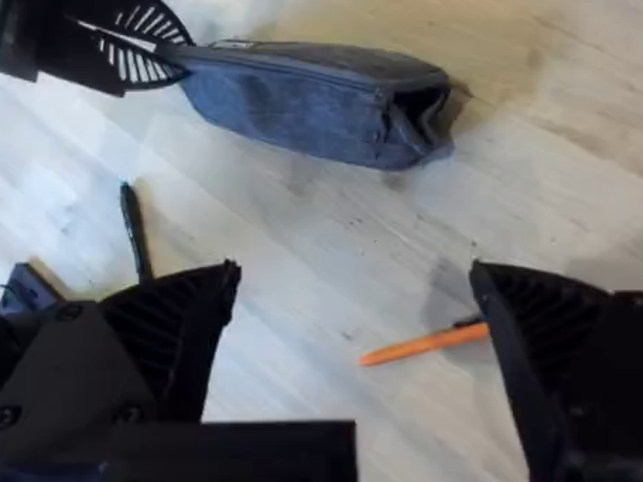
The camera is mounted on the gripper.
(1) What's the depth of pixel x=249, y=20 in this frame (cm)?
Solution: 46.9 cm.
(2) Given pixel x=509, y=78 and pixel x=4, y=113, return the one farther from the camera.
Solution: Pixel x=4, y=113.
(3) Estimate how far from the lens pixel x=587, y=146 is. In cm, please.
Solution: 33.5 cm.
